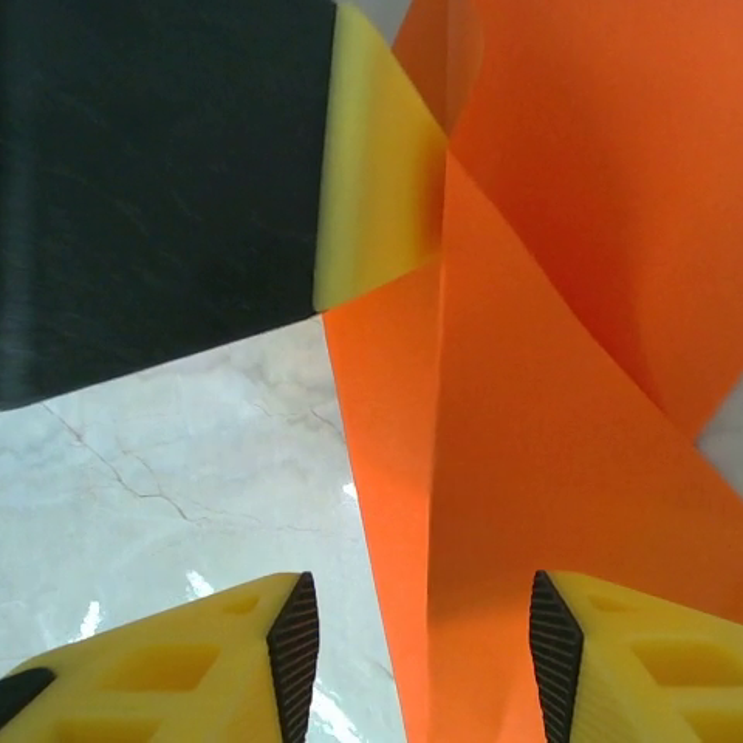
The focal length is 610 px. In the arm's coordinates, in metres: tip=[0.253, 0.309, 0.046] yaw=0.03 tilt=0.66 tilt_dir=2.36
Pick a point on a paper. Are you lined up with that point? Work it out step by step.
Paper: pixel (545, 418)
Where the gripper would land if lowered straight down: (499, 548)
Error right in the picture ≈ 0.010 m
Error up in the picture ≈ 0.027 m
Picture right, in the arm's axes = (cos(yaw), sin(yaw)) = (cos(0.03), sin(0.03)) = (1.000, 0.030)
Picture up, in the arm's axes = (-sin(yaw), cos(yaw)) = (-0.030, 1.000)
Move = error right × picture right + error up × picture up = 0.010 × (1.000, 0.030) + 0.027 × (-0.030, 1.000) = (0.009, 0.027) m
New position = tip + move = (0.253, 0.309) + (0.009, 0.027) = (0.262, 0.336) m
Length of the move = √(0.009² + 0.027²) = 0.028 m
Lined up (within 0.02 m)? 0.028 ≥ 0.02, so no
